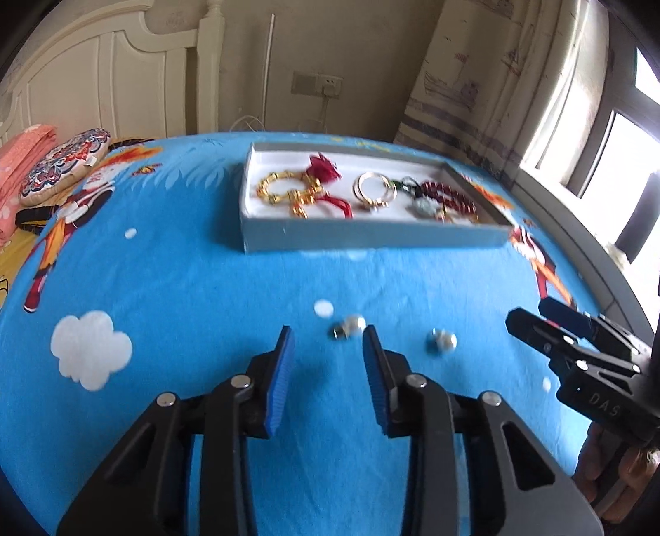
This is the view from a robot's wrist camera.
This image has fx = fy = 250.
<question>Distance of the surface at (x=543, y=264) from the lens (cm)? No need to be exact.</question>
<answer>26 centimeters</answer>
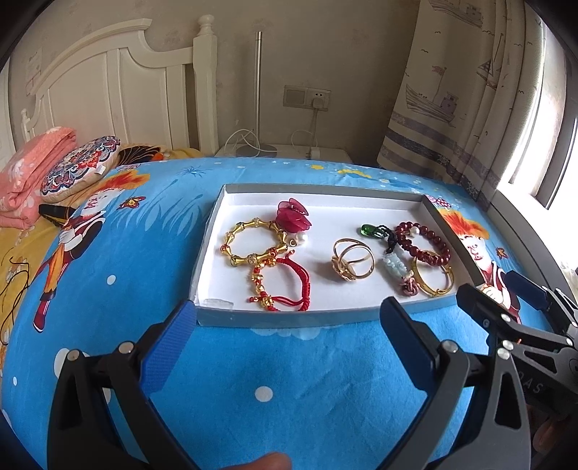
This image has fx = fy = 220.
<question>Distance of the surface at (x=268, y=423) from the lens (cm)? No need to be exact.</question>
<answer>11 centimeters</answer>
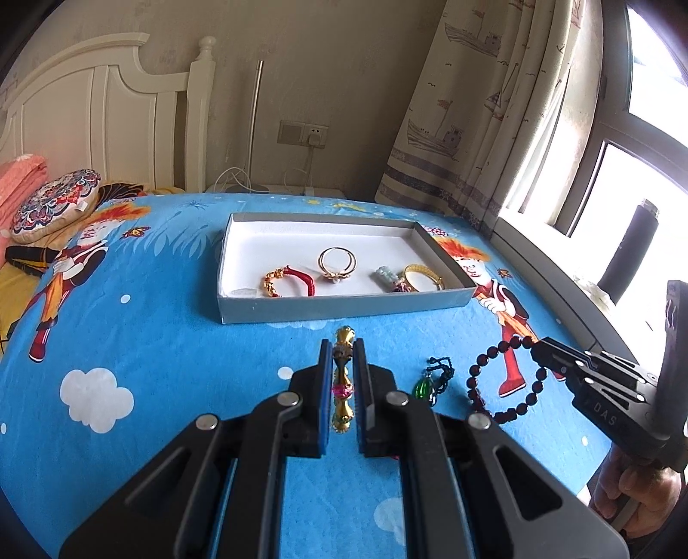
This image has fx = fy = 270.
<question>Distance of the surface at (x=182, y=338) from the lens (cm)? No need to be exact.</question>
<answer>20 centimeters</answer>
